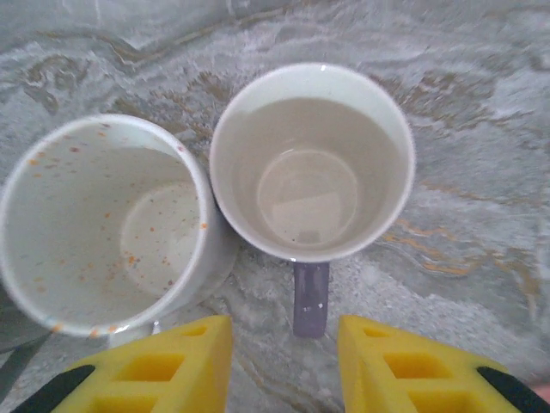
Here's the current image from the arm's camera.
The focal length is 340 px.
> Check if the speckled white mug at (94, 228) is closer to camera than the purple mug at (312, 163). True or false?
True
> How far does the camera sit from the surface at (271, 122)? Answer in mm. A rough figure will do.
I'd say 178 mm.
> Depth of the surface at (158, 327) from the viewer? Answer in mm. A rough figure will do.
Somewhere near 214 mm.
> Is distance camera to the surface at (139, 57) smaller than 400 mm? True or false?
True
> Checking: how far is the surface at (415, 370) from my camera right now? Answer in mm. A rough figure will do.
Approximately 70 mm.
